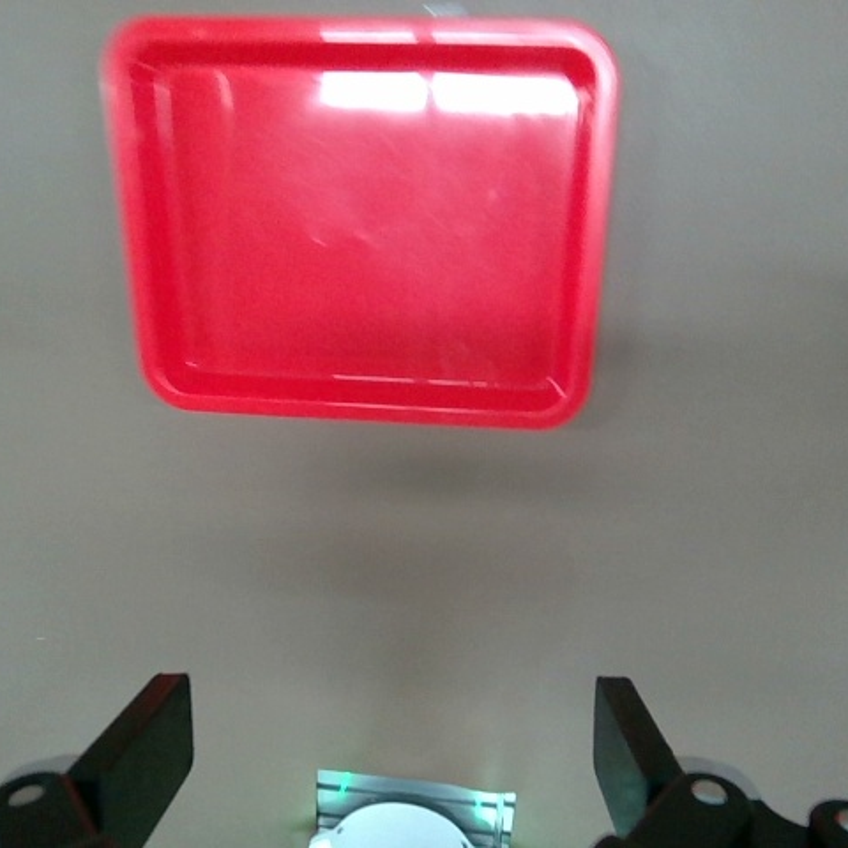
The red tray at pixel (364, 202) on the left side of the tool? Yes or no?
Yes.

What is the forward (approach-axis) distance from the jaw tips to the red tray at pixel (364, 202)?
339 millimetres.

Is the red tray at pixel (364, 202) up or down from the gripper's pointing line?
Up.

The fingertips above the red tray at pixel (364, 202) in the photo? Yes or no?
No.

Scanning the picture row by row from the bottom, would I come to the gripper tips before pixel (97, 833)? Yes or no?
No.

